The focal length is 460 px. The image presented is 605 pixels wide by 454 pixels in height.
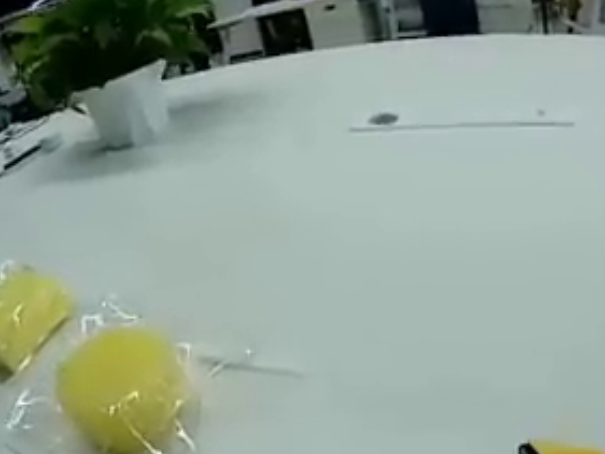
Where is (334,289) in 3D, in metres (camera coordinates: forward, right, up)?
(0.325, 0.024, -0.045)

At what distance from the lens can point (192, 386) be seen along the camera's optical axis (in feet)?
0.87

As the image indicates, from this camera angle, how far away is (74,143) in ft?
3.24

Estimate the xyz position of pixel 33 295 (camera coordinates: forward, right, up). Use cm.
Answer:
(33.9, -23.1, -5.8)

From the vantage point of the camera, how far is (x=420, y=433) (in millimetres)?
208

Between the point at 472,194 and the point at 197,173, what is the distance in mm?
359

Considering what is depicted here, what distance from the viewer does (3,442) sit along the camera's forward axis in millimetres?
238

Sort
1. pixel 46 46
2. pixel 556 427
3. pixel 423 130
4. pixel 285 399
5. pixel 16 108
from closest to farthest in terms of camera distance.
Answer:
pixel 556 427 → pixel 285 399 → pixel 423 130 → pixel 46 46 → pixel 16 108

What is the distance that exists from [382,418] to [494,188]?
269 mm

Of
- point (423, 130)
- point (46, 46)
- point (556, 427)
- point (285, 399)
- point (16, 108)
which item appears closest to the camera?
point (556, 427)

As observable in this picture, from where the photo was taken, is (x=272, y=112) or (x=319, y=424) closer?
(x=319, y=424)

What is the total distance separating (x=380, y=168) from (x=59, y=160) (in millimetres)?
734

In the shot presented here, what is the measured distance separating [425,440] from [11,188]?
36.12 inches

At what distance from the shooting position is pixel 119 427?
21.2cm

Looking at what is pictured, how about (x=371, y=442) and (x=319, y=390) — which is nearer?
(x=371, y=442)

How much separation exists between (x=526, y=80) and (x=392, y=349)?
64.4 cm

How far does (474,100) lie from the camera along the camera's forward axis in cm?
63.7

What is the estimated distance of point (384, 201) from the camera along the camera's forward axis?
1.393 feet

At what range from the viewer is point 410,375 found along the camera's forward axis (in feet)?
0.80

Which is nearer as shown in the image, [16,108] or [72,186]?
[72,186]

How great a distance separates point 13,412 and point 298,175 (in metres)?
0.38

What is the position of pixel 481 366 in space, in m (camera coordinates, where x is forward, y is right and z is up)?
(0.236, 0.103, -0.077)

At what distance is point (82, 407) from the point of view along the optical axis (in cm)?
21.8
